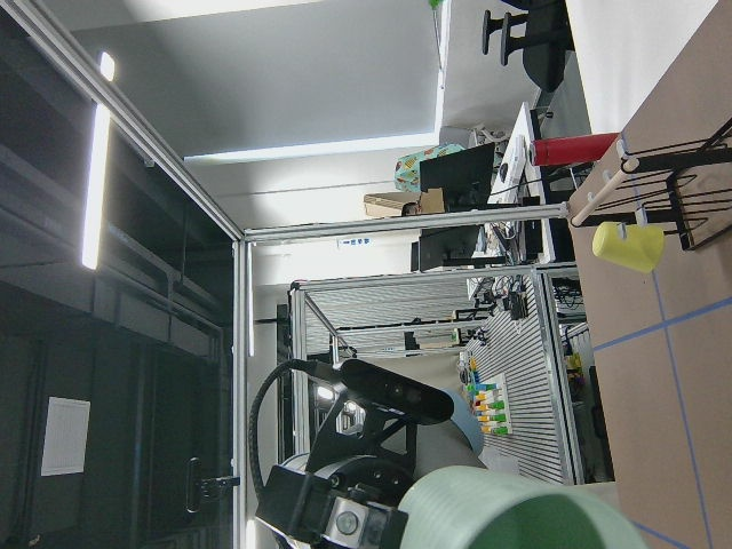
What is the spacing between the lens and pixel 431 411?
370 mm

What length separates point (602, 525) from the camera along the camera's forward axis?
0.186 metres

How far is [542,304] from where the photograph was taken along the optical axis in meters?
2.000

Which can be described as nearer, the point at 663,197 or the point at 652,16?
the point at 663,197

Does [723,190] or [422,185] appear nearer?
[723,190]

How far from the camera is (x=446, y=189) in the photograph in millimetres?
2353

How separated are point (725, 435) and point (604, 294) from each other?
0.482m

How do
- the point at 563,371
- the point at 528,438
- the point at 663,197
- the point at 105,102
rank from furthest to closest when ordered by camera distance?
the point at 528,438
the point at 563,371
the point at 663,197
the point at 105,102

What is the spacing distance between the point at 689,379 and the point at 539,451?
1375 mm

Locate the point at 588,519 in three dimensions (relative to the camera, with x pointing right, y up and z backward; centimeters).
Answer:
(8.3, -9.2, -19.6)

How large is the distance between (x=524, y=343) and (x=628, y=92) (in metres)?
1.256

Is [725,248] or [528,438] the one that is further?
[528,438]

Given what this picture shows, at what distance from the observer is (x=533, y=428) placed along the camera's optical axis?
222.9cm

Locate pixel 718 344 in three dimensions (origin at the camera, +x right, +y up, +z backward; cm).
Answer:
(54.1, -11.1, -80.7)

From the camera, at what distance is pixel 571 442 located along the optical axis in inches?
72.34

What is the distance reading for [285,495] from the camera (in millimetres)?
256

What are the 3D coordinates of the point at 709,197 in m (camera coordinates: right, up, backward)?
(0.521, 0.114, -0.798)

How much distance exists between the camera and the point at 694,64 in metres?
0.807

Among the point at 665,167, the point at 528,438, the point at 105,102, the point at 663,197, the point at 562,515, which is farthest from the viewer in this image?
the point at 528,438

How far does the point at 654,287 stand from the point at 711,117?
1.121 feet

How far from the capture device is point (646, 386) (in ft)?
3.506

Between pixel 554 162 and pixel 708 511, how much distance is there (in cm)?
81.0

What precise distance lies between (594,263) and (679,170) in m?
0.456
